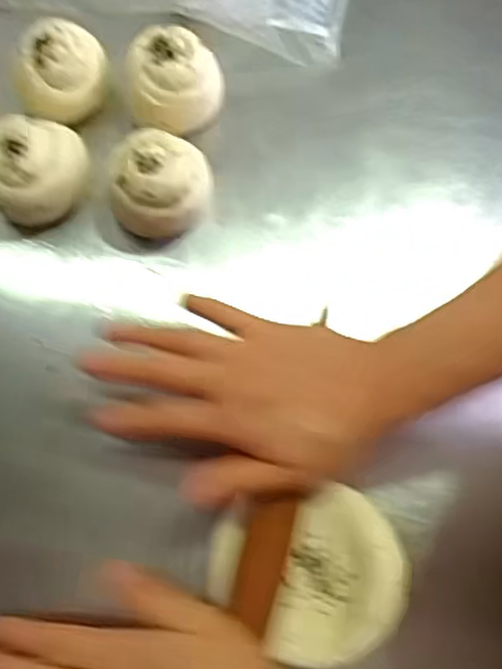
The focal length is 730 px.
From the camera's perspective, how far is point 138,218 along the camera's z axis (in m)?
0.48

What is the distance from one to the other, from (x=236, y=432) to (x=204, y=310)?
0.08 m

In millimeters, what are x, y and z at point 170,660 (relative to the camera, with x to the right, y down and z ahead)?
(-40, 163, 365)

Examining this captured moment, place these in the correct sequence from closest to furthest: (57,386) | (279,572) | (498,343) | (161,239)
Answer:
(498,343)
(279,572)
(161,239)
(57,386)

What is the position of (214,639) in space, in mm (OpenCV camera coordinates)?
(-19, 153, 367)

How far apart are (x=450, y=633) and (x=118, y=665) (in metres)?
0.25

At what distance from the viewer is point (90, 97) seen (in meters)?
0.50

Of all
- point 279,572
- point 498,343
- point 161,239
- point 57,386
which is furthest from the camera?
point 57,386

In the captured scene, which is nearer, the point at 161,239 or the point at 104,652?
the point at 104,652

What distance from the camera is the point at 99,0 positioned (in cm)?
51.4

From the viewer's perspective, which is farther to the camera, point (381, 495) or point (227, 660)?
point (381, 495)

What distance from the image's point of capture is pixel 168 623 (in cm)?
37.3

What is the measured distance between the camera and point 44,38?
48.6 centimetres

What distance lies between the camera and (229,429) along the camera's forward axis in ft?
1.30

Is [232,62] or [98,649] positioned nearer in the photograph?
[98,649]

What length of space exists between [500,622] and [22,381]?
469mm

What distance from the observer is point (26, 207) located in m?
0.48

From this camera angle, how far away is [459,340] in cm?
36.5

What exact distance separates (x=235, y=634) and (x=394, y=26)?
437mm

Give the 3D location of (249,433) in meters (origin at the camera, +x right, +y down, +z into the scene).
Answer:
(-0.001, 0.053, 0.394)

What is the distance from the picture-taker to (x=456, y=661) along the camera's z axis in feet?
1.65

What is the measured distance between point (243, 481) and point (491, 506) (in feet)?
0.75

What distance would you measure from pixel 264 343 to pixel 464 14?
328 mm
